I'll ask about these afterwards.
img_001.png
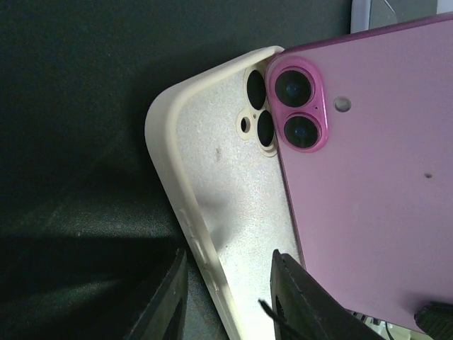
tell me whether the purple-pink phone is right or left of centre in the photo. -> right
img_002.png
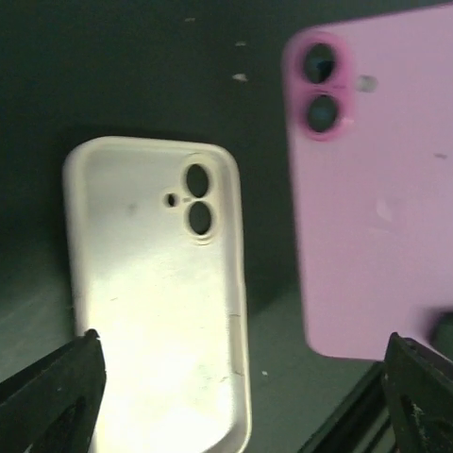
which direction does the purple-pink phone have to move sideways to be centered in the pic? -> left
